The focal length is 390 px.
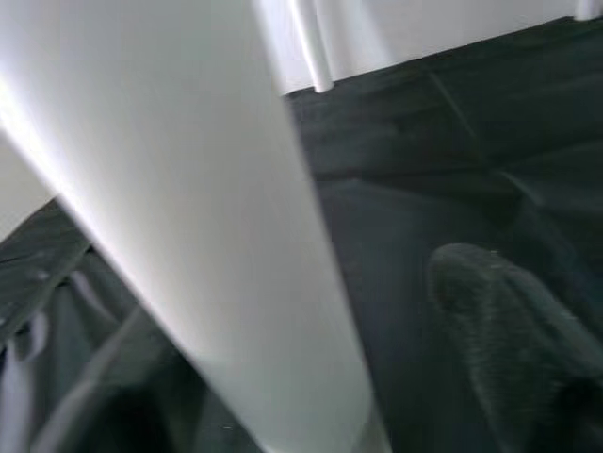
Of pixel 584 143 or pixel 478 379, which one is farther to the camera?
pixel 584 143

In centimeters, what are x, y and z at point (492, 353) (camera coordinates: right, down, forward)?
(3.4, 2.3, 7.0)

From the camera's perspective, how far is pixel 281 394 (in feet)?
0.220

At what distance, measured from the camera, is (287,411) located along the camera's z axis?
0.229 ft

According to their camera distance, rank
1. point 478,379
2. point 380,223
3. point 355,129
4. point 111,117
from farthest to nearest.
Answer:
1. point 355,129
2. point 380,223
3. point 478,379
4. point 111,117

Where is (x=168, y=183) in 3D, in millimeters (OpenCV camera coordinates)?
(-20, -6, 54)

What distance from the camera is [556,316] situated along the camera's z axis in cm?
6.5

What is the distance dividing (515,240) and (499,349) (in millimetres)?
164

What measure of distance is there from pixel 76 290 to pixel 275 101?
27.3cm

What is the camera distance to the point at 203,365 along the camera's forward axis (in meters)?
0.063

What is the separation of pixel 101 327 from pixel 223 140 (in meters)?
0.233

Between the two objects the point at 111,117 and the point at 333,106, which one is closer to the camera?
the point at 111,117

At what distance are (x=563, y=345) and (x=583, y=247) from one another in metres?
0.170

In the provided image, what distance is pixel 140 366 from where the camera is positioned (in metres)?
0.058

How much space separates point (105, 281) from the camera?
278mm

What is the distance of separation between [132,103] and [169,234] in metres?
0.019

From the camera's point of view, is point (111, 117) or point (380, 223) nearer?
point (111, 117)

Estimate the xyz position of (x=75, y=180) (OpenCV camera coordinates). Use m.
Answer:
(-0.033, -0.006, 0.054)

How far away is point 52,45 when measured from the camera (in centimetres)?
4.3

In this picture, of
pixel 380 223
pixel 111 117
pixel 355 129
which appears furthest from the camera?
pixel 355 129

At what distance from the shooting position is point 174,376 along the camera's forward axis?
2.37 inches

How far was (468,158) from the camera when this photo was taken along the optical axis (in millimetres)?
291
